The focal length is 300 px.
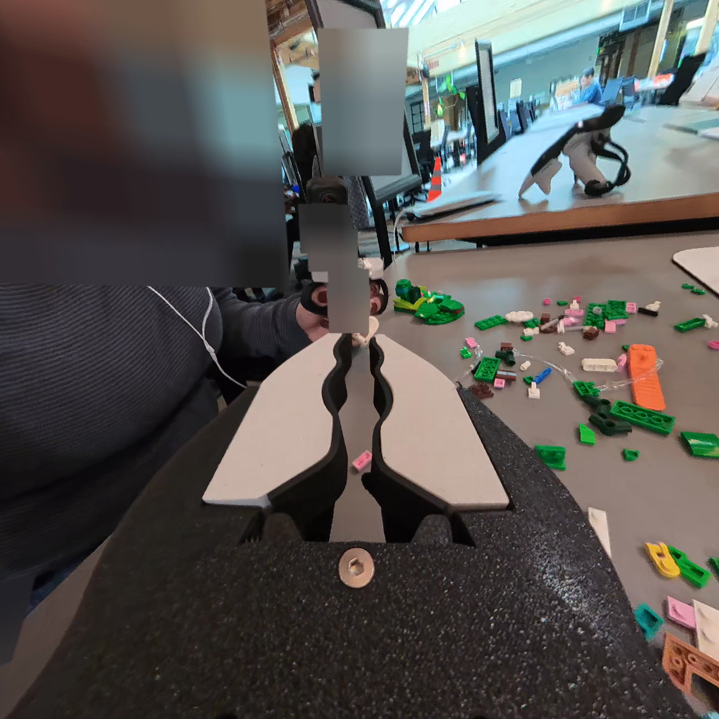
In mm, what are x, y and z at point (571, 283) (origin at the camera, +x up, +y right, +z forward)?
(98, 273, 389)

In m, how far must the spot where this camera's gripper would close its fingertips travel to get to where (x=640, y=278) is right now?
0.412

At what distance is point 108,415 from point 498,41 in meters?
7.008

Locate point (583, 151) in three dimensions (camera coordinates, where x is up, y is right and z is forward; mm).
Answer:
(358, 386, 519)

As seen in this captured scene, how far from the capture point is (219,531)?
0.058 m

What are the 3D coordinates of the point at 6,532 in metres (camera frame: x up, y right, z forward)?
(-0.136, -0.277, 0.237)

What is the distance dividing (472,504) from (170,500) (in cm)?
6.3

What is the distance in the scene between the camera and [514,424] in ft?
0.764

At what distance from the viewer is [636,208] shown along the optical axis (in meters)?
0.445

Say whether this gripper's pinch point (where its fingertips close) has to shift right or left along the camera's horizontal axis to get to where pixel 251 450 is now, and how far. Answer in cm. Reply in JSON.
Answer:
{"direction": "left", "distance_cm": 2.7}

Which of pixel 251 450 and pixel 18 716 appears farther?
pixel 251 450

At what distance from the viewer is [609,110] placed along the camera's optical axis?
46.1cm

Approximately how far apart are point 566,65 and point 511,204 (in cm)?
648.7

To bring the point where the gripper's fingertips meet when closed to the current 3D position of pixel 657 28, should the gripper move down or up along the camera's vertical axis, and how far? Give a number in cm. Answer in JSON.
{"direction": "up", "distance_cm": 474.9}

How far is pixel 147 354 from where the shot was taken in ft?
0.935

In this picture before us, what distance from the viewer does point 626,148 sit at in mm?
816

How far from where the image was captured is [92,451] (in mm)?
254

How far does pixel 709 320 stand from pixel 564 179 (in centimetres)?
56.8

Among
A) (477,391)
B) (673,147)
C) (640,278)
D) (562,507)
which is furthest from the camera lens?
(673,147)

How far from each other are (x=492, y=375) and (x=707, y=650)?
0.609ft

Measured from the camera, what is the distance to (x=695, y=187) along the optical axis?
1.450 ft

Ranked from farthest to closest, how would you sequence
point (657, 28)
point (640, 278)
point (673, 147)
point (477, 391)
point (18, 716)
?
point (657, 28) → point (673, 147) → point (640, 278) → point (477, 391) → point (18, 716)

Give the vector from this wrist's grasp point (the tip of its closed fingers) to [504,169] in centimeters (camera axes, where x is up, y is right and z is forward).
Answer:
(61.4, 47.5, 84.6)

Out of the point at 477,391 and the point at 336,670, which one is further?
the point at 477,391

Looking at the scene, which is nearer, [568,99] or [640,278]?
[640,278]

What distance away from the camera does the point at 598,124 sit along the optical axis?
477mm

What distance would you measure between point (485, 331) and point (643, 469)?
18.8 centimetres
